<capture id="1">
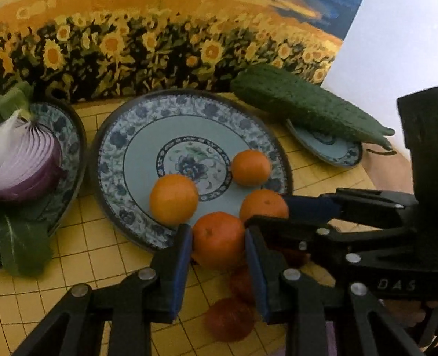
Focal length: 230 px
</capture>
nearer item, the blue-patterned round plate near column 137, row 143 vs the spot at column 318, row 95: blue-patterned round plate near column 137, row 143
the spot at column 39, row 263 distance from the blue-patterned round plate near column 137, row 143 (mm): 131
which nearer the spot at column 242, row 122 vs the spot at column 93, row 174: spot at column 93, row 174
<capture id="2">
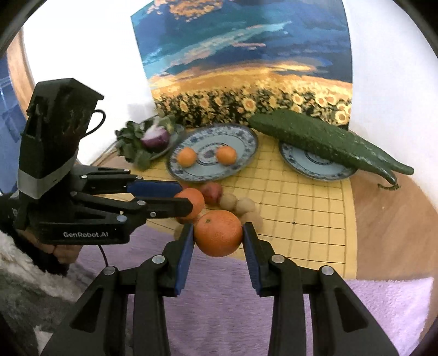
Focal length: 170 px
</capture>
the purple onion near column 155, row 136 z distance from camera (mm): 327
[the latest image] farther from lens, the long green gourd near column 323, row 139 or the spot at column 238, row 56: spot at column 238, row 56
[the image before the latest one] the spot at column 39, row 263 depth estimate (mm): 105
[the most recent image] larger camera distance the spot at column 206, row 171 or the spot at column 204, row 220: spot at column 206, row 171
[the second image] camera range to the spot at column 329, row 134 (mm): 210
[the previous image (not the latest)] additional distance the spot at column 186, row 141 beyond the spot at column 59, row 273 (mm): 88
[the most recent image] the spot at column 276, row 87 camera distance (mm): 278
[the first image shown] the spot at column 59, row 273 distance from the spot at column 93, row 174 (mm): 79
